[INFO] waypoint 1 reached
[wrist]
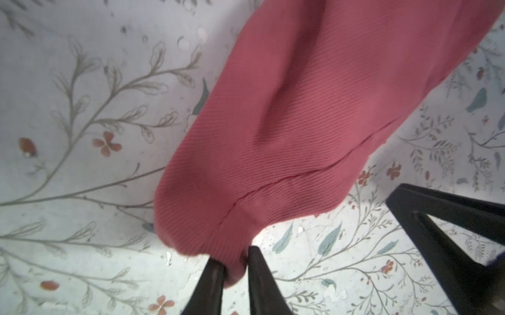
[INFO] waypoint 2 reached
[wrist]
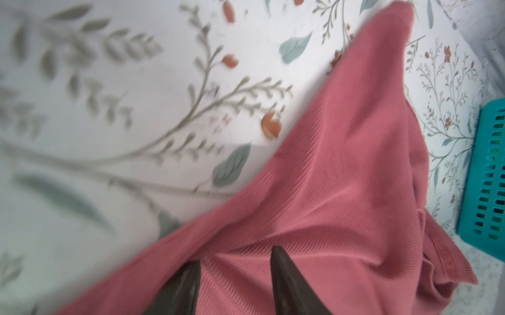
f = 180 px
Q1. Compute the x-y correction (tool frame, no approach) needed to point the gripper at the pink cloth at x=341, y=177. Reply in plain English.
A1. 8.3 cm right and 1.1 cm up, roughly.

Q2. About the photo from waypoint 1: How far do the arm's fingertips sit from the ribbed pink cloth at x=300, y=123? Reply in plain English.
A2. I estimate 7.6 cm.

